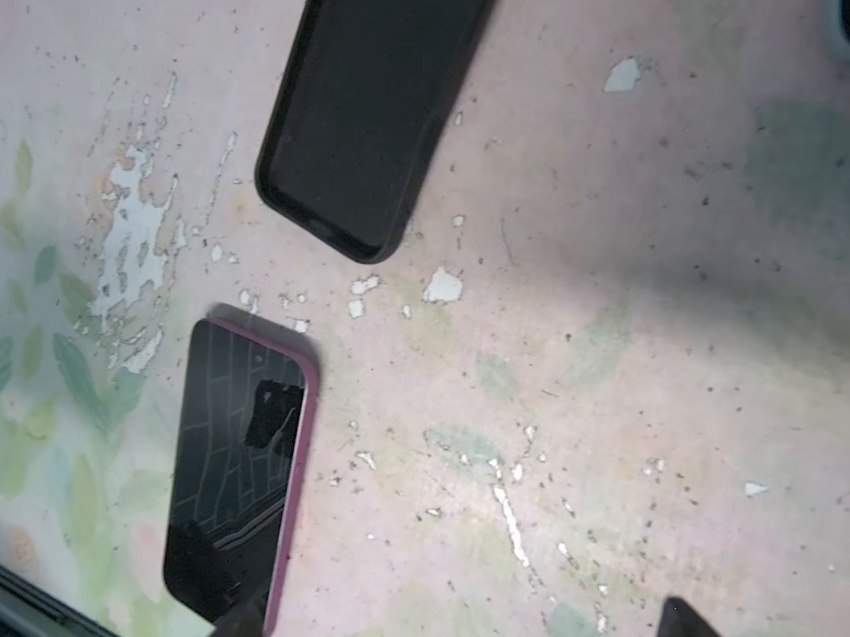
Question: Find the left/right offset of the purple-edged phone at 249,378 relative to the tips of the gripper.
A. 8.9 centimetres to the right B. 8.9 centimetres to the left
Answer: B.

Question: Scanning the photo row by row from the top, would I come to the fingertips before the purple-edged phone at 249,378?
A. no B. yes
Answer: A.

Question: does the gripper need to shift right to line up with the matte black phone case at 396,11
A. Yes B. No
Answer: B.

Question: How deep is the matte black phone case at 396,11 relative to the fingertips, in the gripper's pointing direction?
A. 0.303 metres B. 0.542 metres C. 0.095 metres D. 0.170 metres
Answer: D.

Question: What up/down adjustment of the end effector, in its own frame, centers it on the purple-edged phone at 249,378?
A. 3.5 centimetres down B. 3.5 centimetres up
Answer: A.

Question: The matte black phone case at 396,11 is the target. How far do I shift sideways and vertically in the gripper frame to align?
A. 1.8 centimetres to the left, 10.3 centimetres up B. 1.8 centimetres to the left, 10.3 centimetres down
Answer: A.

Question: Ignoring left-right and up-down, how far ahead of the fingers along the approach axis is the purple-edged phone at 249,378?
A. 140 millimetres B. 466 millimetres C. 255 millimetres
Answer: A.

